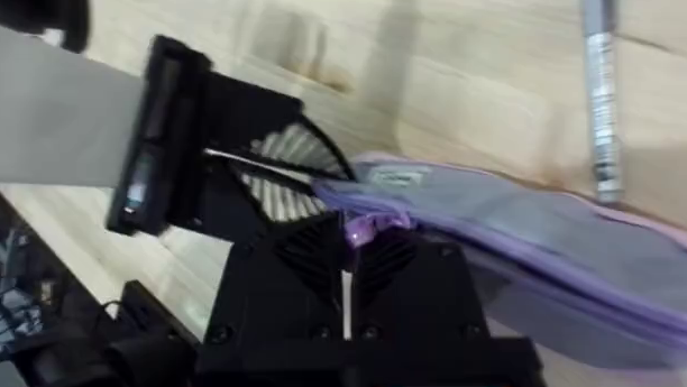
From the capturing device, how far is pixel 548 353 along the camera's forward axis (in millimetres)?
257

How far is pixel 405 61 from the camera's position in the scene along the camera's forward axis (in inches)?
11.95

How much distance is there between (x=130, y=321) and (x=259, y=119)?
1.199 ft

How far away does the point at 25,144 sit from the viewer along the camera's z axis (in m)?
0.15

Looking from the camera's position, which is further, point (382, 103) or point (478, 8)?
point (382, 103)

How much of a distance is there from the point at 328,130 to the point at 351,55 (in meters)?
0.06

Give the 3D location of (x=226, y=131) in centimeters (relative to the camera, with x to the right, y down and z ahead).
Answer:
(-6.3, -3.3, 22.2)

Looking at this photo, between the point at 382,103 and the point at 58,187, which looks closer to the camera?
the point at 382,103

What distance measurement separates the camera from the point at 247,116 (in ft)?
0.73

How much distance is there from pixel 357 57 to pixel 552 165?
0.17 metres

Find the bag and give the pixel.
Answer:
(518, 243)

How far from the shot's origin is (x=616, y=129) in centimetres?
23.7

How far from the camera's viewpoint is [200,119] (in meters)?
0.22

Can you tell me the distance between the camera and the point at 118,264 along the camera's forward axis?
1.642ft

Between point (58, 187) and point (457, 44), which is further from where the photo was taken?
point (58, 187)

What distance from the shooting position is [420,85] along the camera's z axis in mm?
298

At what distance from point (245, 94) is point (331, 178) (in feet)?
0.23

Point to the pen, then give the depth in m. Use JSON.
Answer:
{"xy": [598, 92], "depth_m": 0.239}

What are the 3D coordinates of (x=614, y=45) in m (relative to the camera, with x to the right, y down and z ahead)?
(0.157, -0.086, 0.237)
